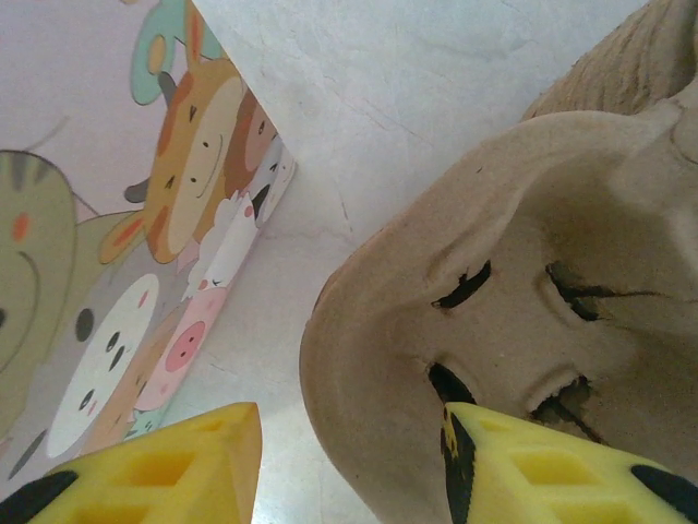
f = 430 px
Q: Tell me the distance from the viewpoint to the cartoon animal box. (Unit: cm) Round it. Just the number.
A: 9
